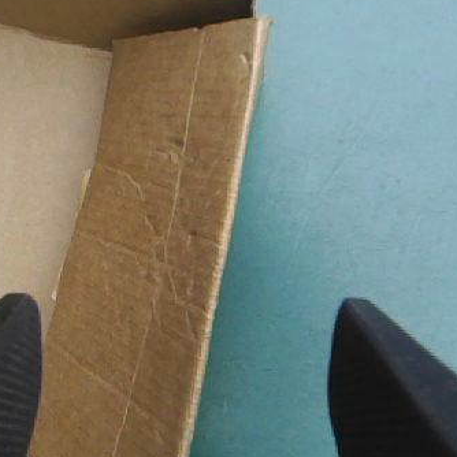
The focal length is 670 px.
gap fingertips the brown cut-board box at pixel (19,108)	22.0 cm.
